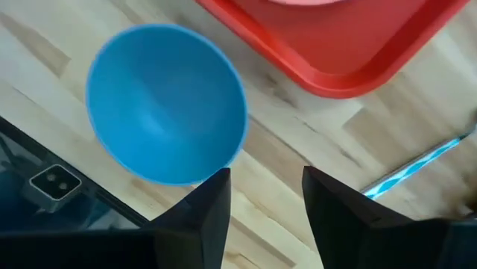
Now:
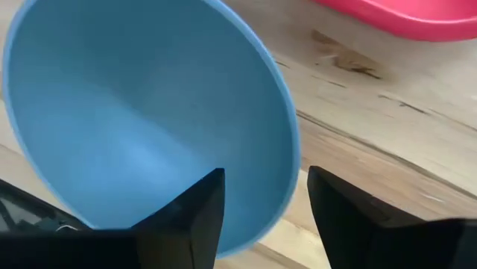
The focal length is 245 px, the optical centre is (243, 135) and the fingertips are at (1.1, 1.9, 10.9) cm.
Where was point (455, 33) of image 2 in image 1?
[332, 95]
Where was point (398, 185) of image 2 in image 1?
[297, 170]
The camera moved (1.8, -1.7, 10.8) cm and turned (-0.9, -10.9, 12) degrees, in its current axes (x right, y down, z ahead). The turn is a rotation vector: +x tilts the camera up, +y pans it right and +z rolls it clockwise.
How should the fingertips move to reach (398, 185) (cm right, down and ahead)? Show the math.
Same point in image 1: (297, 170)
Lens distortion: small
Without the rotation = (297, 170) rotated by (0.9, 10.9, -12) degrees = (354, 150)
Shift in x = 354 − 398 = -44 px
Pixels from centre = 354 − 243 = 111 px
Depth = (focal length × move right − pixels from centre × move ahead) ÷ shift = (245 × 1.8 − 111 × 10.8) ÷ (-44) = (441 − 1198.8) ÷ (-44) = -757.8 ÷ (-44) = 17.2 cm
Right of the camera = (x − centre x) × depth ÷ focal length = (398 − 243) × 17.2 ÷ 245 = 10.9 cm
Down from the camera = (y − centre y) × depth ÷ focal length = (185 − 135) × 17.2 ÷ 245 = 3.5 cm
From the fingertips = (right, down, depth) − fingertips = (10.9, 3.5, 17.2) − (1.1, 1.9, 10.9) = (9.8, 1.6, 6.3) cm
If I closed now, would that point be between the fingertips? no
